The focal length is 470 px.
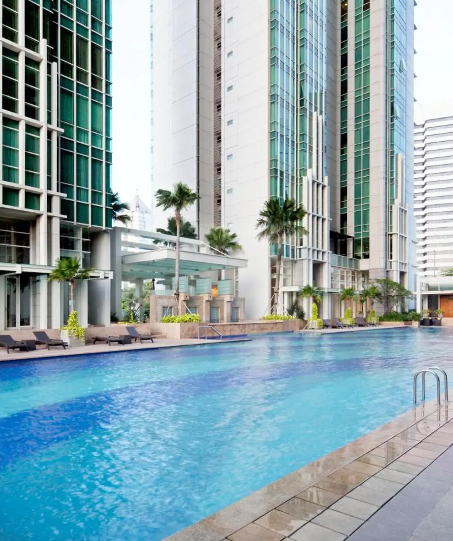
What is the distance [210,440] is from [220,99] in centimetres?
4965

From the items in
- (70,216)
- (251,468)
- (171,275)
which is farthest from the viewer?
(171,275)

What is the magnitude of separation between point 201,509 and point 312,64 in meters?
53.3

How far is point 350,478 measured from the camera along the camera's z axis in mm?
5125

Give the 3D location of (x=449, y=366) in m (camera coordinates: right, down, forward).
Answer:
(7.53, 3.26, 17.18)

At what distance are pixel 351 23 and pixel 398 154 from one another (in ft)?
57.3

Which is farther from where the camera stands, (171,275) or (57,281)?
(171,275)

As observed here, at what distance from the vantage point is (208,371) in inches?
607

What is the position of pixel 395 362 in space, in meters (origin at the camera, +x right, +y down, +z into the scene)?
(6.26, 3.42, 18.61)

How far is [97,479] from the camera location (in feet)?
20.5

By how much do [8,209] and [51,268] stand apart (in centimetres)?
361

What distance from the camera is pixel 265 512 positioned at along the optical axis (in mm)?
4270

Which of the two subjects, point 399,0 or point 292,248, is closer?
point 292,248

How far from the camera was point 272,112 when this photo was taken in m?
44.8

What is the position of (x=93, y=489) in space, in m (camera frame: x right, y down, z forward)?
(-1.66, 2.73, 5.92)

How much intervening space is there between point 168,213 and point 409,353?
33.8 metres

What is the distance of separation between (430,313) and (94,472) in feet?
194

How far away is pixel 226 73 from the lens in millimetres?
48458

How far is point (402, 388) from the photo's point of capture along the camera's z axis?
13.0 m

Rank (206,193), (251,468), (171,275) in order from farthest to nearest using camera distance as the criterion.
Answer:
(206,193)
(171,275)
(251,468)

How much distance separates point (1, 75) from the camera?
22150mm

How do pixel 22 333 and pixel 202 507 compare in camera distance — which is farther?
pixel 22 333

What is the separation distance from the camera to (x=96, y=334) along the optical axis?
23838 mm
